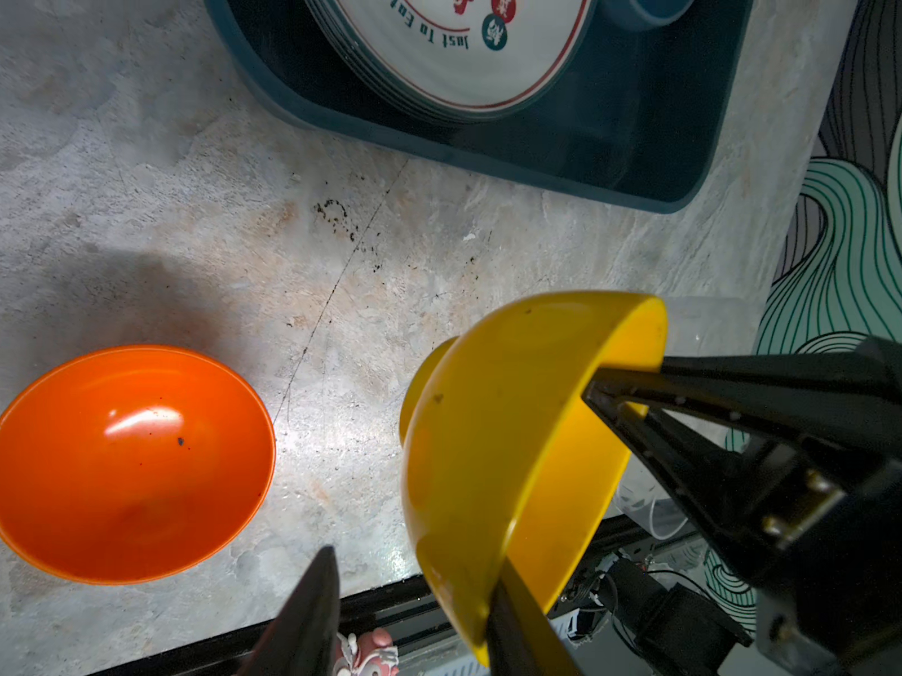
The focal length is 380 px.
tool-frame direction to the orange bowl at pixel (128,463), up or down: Down
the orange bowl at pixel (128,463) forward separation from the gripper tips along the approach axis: 10.5 cm
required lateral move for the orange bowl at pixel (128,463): Left
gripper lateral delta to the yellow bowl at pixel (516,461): 2.3 cm to the right
